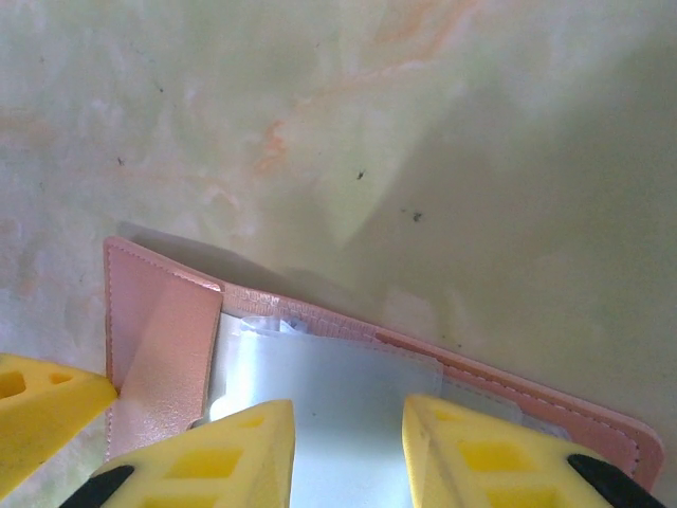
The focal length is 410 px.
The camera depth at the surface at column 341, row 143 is 9.9 cm.
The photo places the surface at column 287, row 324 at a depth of 10.9 cm.
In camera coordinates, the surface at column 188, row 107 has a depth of 12.2 cm.
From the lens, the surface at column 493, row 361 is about 8.8 cm away.
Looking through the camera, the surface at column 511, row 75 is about 8.0 cm away.
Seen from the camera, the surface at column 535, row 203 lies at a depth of 8.0 cm.
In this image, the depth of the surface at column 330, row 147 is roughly 10.1 cm.
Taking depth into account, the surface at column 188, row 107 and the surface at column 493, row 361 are 10.8 cm apart.
